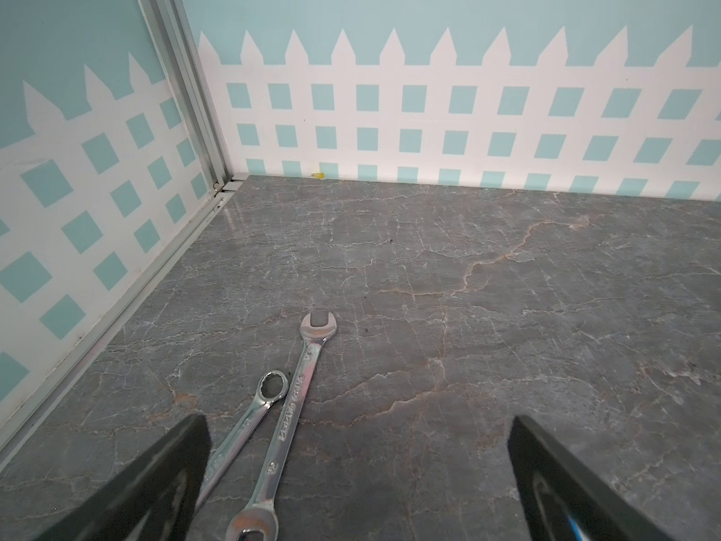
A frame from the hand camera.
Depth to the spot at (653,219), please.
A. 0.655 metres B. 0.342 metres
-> B.
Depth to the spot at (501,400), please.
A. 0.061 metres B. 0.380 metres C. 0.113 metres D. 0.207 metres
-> D.
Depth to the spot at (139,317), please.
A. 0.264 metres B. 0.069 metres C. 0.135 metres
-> A.
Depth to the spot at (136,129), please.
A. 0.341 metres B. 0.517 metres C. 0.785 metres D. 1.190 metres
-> A.
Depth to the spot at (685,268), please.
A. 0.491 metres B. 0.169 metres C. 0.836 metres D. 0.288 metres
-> D.
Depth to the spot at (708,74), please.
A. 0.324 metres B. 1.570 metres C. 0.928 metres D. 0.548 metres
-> A.
